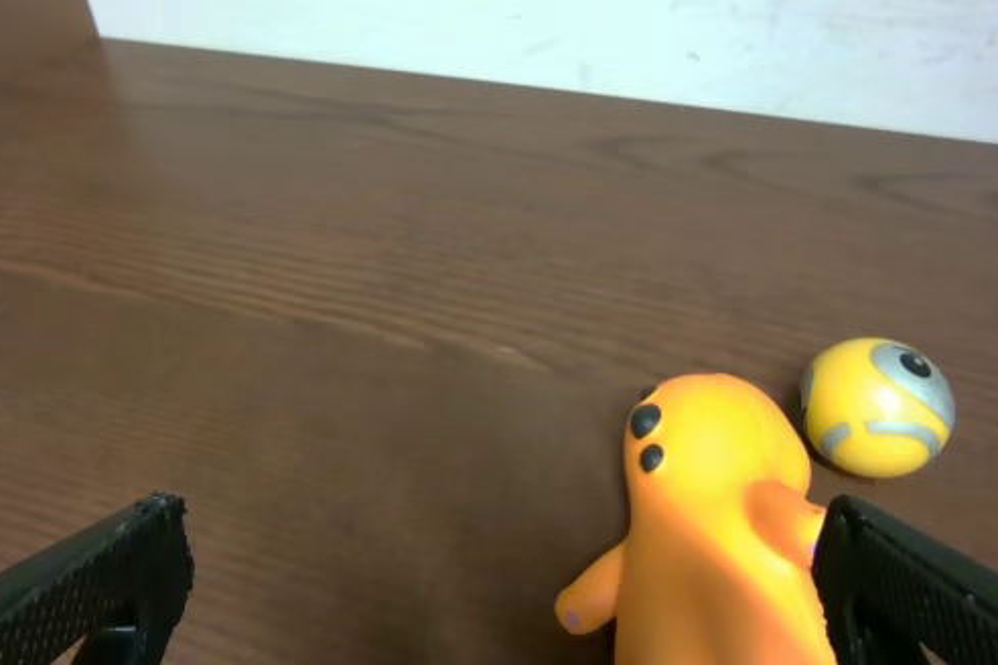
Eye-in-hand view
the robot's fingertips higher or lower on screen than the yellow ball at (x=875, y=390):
Lower.
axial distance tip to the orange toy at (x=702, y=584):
62 mm.
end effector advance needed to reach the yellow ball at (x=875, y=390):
143 mm.
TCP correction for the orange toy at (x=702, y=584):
61 mm to the right, 84 mm down.
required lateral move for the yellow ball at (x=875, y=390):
Right.
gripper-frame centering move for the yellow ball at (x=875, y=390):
149 mm to the right, 71 mm down.
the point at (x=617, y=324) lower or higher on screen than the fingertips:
Higher.
